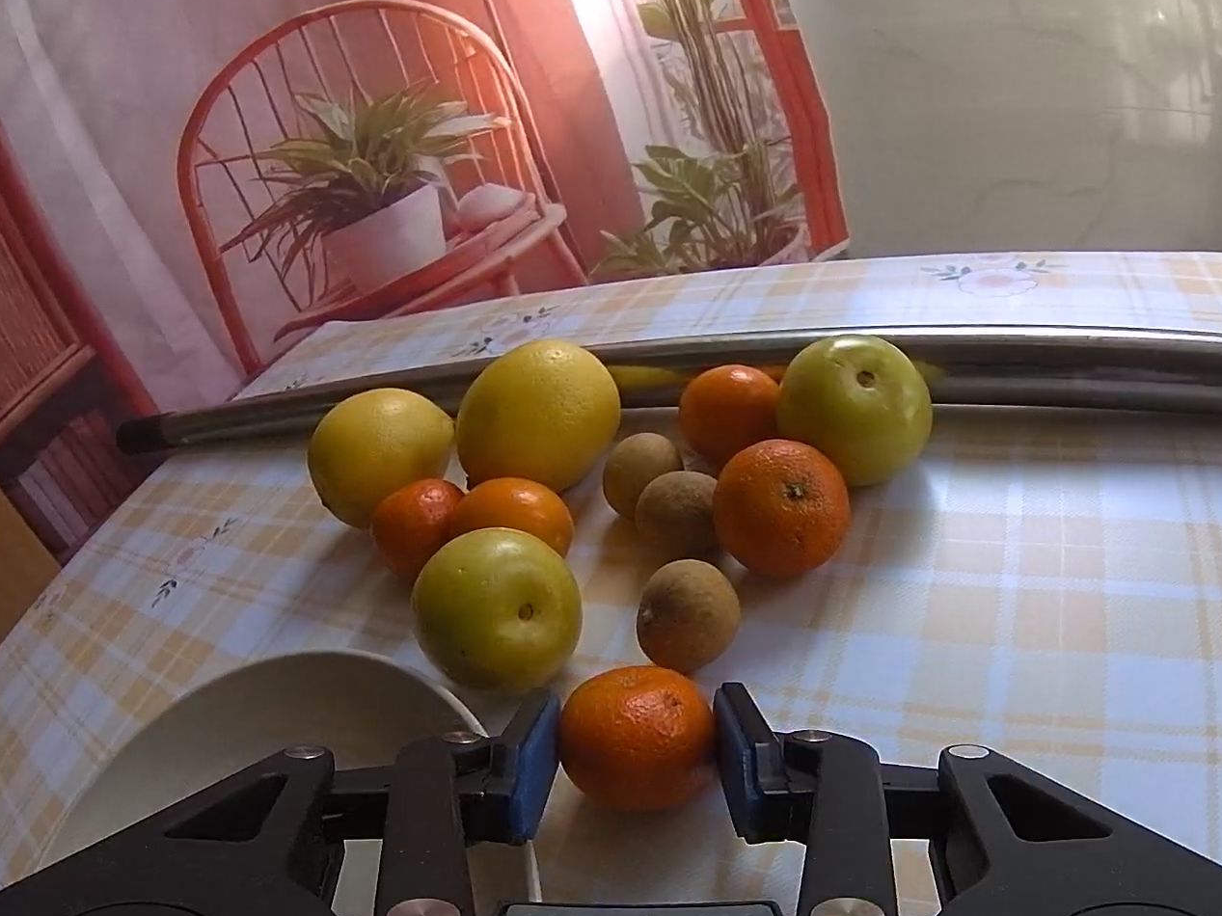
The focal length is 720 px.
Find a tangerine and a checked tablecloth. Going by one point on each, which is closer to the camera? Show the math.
Tangerine: at (638, 739), depth ≈ 12.5 cm
Checked tablecloth: at (1103, 634), depth ≈ 15.0 cm
Compare the depths: 12.5 < 15.0
Closer: tangerine
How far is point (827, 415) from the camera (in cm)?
19.7
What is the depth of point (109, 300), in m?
0.56
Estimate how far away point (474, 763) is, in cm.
10.1
